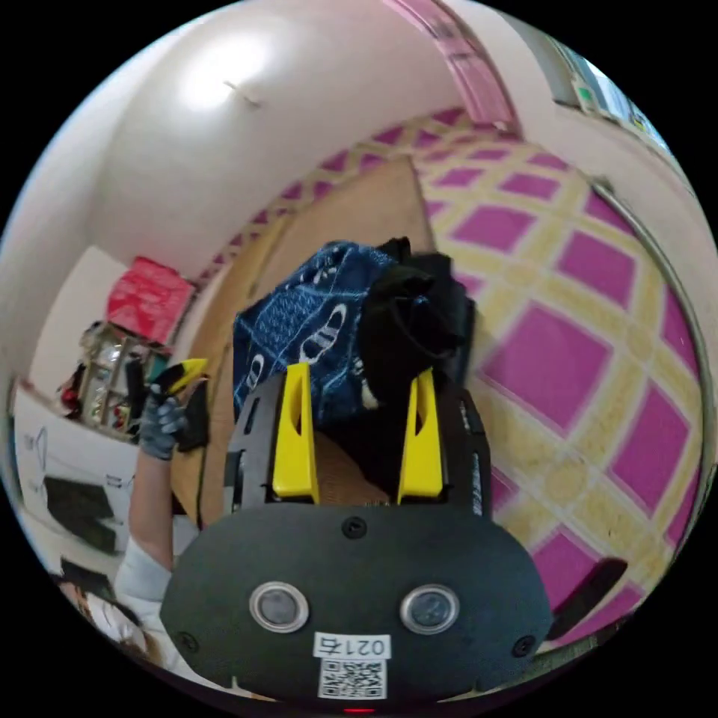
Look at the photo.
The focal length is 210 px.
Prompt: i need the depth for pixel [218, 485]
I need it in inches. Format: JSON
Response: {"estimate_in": 21.3}

